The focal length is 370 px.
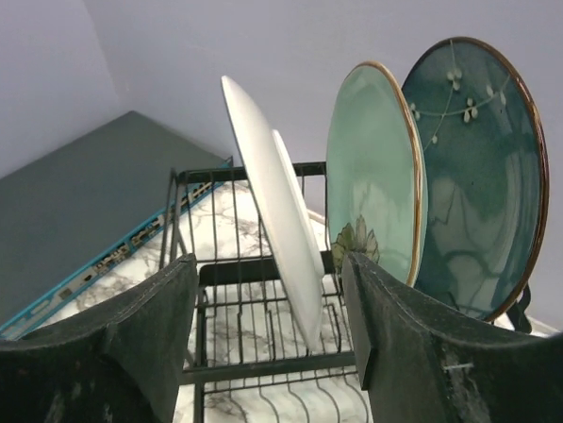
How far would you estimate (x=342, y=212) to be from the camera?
0.36 meters

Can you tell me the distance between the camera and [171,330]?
11.4 cm

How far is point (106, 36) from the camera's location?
0.71m

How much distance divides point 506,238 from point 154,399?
21.5cm

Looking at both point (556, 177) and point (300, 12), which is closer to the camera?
point (556, 177)

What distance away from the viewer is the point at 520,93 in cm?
19.8

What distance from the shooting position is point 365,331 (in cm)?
11.6

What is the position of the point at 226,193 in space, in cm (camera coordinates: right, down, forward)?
(-10.4, -3.5, 70.8)

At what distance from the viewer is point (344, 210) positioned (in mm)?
353

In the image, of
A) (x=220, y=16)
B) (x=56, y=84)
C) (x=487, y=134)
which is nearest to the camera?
(x=487, y=134)

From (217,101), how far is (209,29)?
0.12m

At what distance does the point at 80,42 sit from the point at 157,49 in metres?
0.17

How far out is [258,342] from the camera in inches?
20.00

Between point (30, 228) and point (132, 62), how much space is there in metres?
0.36

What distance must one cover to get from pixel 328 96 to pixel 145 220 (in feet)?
1.14

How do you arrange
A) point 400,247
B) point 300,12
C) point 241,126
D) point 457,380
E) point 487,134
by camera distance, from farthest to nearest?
1. point 300,12
2. point 487,134
3. point 400,247
4. point 241,126
5. point 457,380

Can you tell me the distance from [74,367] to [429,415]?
6.4cm

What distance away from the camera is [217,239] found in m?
0.63

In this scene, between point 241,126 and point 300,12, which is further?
point 300,12

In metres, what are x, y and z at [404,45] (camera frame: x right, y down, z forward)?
(0.140, -0.188, 0.417)

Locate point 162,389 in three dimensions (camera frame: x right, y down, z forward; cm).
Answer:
(-3.5, 5.2, 10.7)

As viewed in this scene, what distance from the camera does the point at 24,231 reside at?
1.918ft

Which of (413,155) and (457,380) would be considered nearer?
(457,380)
